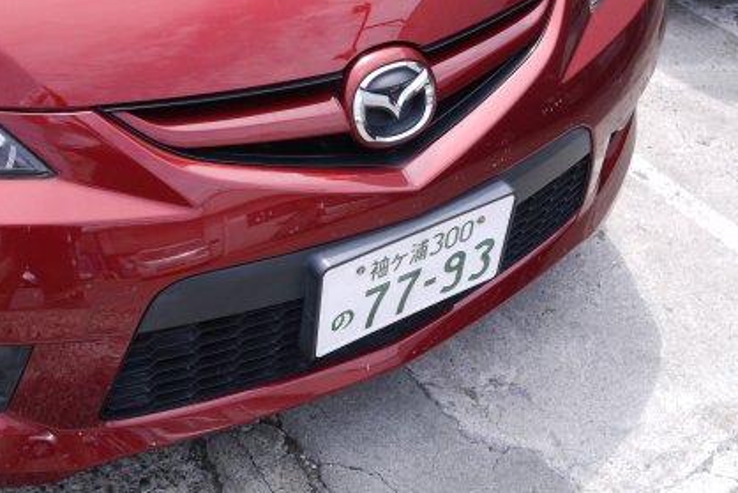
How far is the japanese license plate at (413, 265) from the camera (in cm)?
143.9
